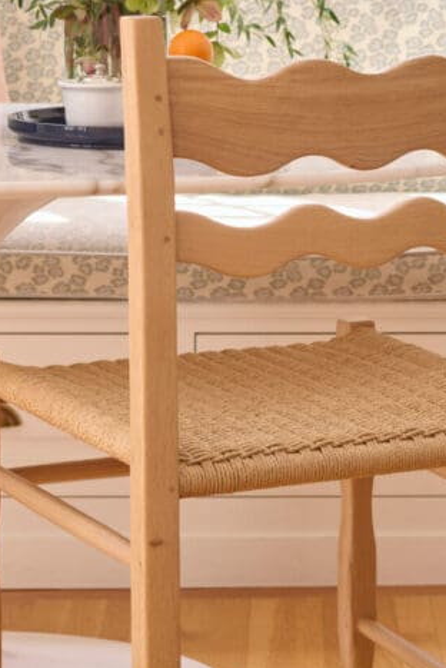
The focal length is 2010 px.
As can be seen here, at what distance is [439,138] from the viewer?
79.5 inches

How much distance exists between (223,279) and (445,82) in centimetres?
125

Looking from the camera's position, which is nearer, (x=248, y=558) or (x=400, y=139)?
(x=400, y=139)

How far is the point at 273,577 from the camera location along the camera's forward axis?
3.31 meters

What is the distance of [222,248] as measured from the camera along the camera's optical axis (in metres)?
1.96

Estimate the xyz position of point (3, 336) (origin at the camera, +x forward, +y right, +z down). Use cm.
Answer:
(325, -35, 0)

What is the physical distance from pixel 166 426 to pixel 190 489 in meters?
0.07

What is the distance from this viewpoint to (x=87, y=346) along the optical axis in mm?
3246

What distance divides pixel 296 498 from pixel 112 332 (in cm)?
41

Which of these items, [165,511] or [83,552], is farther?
[83,552]

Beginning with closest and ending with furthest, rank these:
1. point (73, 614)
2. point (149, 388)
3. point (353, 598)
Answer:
point (149, 388)
point (353, 598)
point (73, 614)

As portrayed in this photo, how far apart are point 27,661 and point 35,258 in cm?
71

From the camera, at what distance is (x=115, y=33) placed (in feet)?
7.98

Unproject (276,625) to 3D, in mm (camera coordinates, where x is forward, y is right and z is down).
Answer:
(3091, 82, 442)

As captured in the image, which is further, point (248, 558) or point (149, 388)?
point (248, 558)

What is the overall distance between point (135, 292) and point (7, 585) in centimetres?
147

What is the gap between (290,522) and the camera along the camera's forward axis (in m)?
3.31

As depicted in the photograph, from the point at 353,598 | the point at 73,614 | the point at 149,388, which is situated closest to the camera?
the point at 149,388

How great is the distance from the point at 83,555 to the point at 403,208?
1.42 metres

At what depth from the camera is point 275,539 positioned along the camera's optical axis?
10.9ft

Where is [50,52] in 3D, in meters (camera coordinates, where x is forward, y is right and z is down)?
(3.83, -0.33, -0.54)

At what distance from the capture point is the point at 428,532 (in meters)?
3.31

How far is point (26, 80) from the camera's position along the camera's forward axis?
12.5 feet
